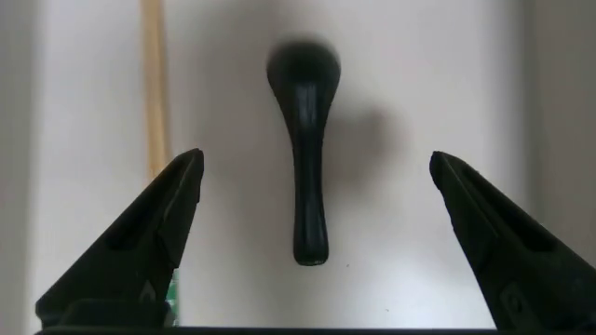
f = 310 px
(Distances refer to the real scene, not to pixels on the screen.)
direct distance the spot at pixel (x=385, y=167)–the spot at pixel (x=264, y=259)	4 inches.
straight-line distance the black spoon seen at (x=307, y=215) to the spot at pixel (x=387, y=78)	4 inches.
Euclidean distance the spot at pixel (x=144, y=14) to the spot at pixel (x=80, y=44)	2 inches.
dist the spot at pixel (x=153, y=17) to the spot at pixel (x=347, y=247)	8 inches.
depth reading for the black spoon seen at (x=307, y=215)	8 inches.
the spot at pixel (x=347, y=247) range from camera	8 inches.
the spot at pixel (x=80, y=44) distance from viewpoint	8 inches.
